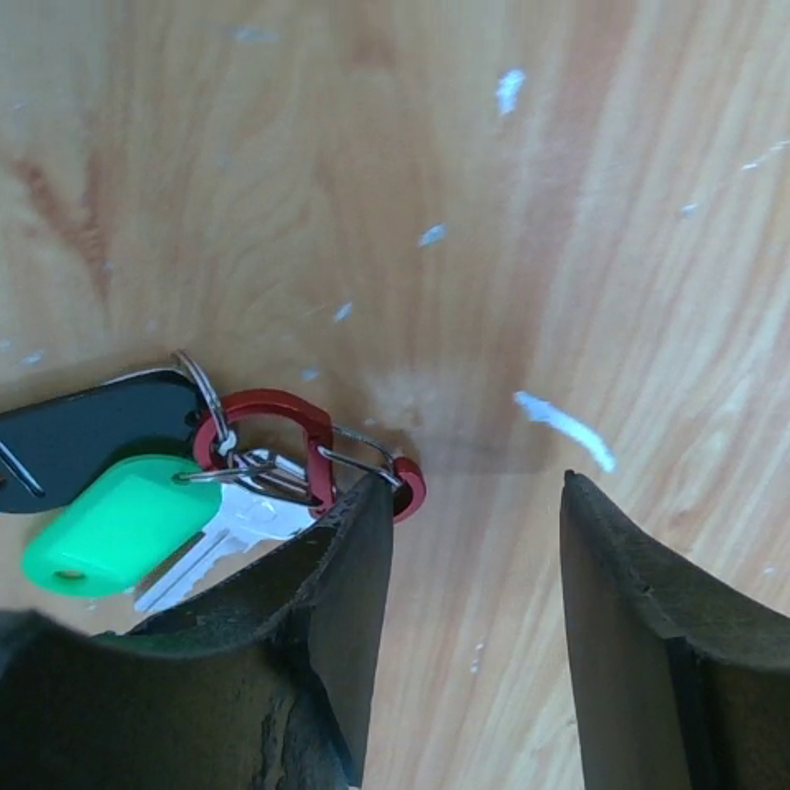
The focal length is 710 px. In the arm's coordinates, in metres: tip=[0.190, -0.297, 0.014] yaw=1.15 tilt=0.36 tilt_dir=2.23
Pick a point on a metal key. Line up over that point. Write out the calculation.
Metal key: at (254, 519)
Where the gripper would land: (472, 466)
Error right in the image ≈ -0.046 m
Error up in the image ≈ -0.003 m
Image right, in the arm's axes = (cos(yaw), sin(yaw)) = (cos(1.15), sin(1.15)) = (0.408, 0.913)
Image up, in the arm's axes = (-sin(yaw), cos(yaw)) = (-0.913, 0.408)
Move = error right · image right + error up · image up = -0.046 · (0.408, 0.913) + (-0.003) · (-0.913, 0.408) = (-0.016, -0.043) m
New position = tip + move = (0.190, -0.297) + (-0.016, -0.043) = (0.174, -0.340) m
Distance to move = √((-0.016)² + (-0.043)²) = 0.046 m
Lined up before the move (within 0.02 m)? 0.046 ≥ 0.02, so no
